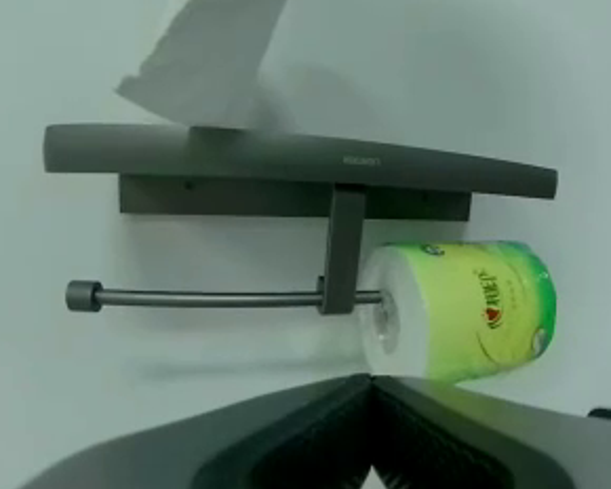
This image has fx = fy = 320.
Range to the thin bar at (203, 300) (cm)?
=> Depth: 16.5 cm.
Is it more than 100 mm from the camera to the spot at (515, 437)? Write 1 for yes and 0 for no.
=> 0
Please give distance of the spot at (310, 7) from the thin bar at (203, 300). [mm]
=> I'd say 215 mm.
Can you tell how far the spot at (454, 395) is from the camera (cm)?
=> I'd say 8.5 cm.
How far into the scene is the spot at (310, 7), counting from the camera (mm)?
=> It's roughly 204 mm from the lens.
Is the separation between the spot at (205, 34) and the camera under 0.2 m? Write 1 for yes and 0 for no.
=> 1
